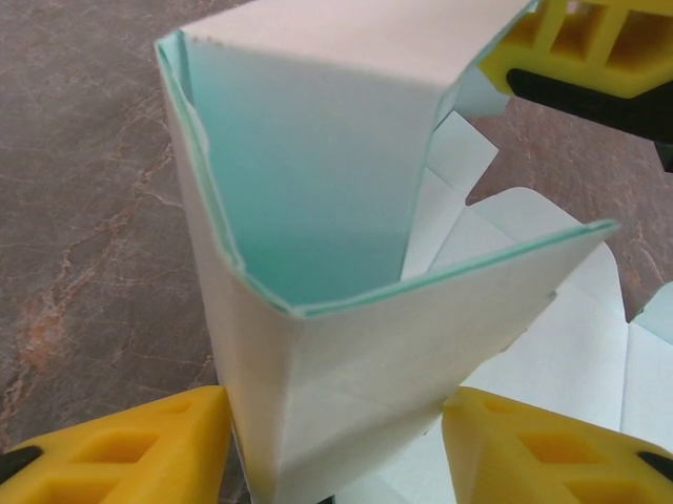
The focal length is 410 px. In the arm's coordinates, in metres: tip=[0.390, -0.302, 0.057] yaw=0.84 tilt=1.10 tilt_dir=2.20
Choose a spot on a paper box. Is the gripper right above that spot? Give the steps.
Paper box: at (309, 107)
Going straight down, the gripper lands at: (336, 405)
Gap right in the image: about -0.027 m
Gap up in the image: about 0.019 m
Image right, in the arm's axes = (cos(yaw), sin(yaw)) = (cos(0.84), sin(0.84)) = (0.667, 0.745)
Image up, in the arm's axes = (-sin(yaw), cos(yaw)) = (-0.745, 0.667)
Move = gap right * image right + gap up * image up = -0.027 * (0.667, 0.745) + 0.019 * (-0.745, 0.667) = (-0.032, -0.007) m
Goal = tip + move = (0.390, -0.302) + (-0.032, -0.007) = (0.358, -0.309) m
Length of the move = sqrt((-0.032)^2 + (-0.007)^2) = 0.033 m
Lined up (within 0.02 m)? 0.033 >= 0.02, so no
